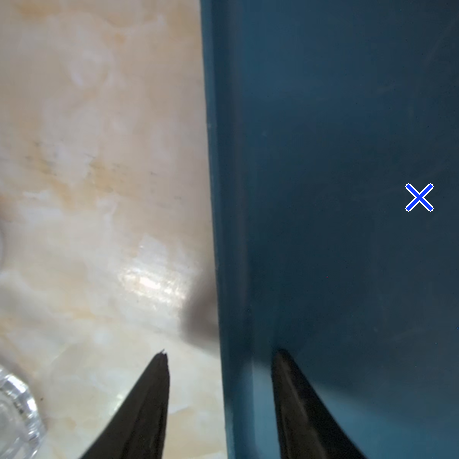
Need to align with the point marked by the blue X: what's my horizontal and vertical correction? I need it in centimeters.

right: 6.0 cm, then up: 5.9 cm

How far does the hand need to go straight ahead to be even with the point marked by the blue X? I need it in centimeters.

roughly 1.2 cm

